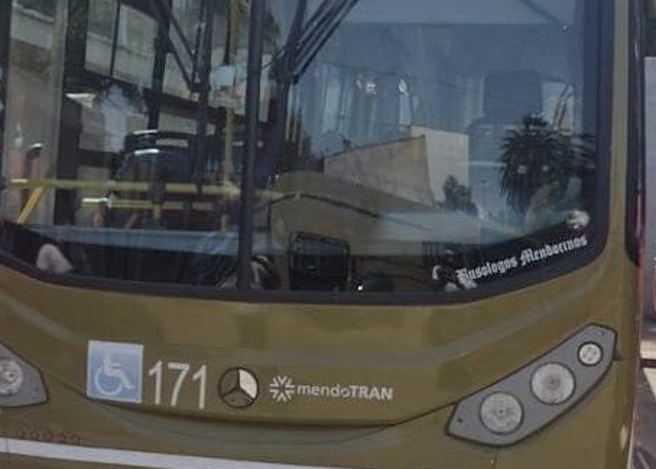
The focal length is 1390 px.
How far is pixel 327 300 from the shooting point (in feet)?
15.6

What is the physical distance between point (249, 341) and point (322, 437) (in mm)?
408

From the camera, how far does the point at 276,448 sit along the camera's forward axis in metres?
4.76

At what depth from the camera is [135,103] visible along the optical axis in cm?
498

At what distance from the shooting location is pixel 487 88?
4.81 metres

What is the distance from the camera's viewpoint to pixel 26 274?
195 inches

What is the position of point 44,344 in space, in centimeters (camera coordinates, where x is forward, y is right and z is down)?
(490, -101, 39)

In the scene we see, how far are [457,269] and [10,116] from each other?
5.68 ft

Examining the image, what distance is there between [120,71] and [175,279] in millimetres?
785

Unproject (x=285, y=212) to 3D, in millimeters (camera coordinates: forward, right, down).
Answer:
(4821, -147, -75)

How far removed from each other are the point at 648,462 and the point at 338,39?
4.72 meters

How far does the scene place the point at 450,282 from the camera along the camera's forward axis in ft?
15.5

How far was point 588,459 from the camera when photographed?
15.5ft

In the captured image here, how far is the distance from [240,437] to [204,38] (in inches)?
54.9

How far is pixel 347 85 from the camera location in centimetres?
481

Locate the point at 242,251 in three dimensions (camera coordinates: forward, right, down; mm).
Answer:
(4830, -298, 60)

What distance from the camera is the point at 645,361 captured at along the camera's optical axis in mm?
13531

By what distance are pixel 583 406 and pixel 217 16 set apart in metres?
1.81
